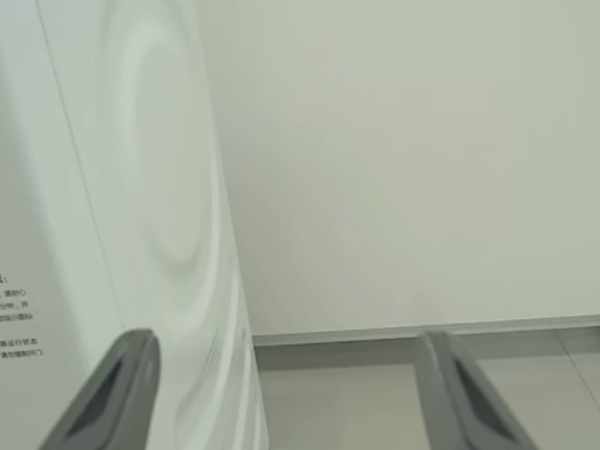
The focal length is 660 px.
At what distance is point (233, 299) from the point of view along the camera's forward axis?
747 mm

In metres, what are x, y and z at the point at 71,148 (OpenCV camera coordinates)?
(-0.116, -0.038, 0.334)

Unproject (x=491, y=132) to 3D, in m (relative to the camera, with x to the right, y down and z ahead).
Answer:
(0.243, -0.115, 0.892)

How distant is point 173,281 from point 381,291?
530 mm

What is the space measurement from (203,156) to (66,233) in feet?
1.268

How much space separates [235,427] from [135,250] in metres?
0.307

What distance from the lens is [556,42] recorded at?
2.794 feet

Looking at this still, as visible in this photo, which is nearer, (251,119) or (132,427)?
(132,427)

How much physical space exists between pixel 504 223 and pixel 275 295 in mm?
339

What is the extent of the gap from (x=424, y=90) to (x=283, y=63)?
0.590 feet

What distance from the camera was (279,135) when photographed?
0.901 meters

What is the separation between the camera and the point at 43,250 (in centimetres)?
30.3

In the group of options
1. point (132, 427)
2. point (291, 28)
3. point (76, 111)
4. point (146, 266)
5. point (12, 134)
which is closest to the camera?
point (132, 427)

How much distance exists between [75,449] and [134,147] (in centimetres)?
38.4

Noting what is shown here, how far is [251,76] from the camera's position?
2.874ft

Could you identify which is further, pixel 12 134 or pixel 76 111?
pixel 76 111

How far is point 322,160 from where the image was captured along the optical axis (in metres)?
0.912

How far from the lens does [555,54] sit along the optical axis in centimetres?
85.6

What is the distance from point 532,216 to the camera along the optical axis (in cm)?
93.2

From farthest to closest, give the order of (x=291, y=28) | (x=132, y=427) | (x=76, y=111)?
(x=291, y=28), (x=76, y=111), (x=132, y=427)

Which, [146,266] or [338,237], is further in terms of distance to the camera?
[338,237]

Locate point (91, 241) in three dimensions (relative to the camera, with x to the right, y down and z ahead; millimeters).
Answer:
(-110, 8, 341)

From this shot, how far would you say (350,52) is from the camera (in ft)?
2.833
